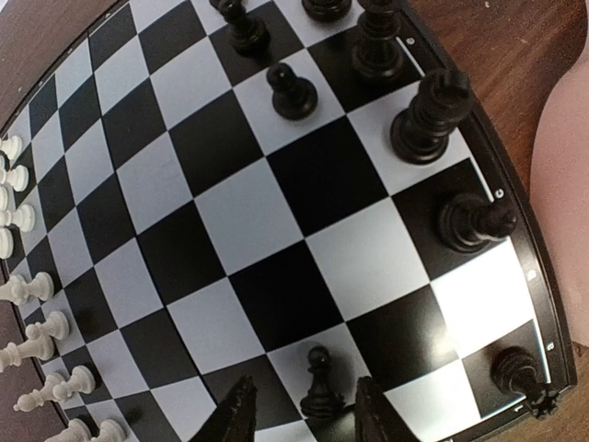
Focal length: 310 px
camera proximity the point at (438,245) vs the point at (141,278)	the point at (438,245)
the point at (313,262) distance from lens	10 cm
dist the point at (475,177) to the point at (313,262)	6 cm
